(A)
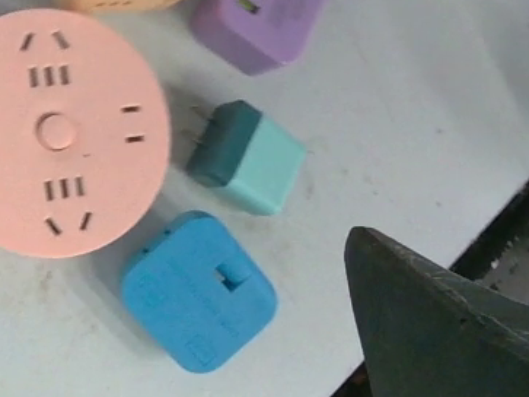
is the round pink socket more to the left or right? left
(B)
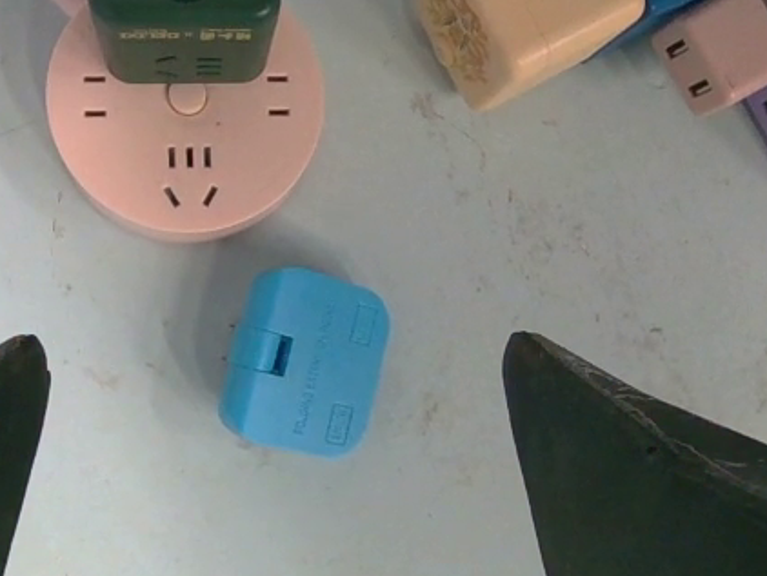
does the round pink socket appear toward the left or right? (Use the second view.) left
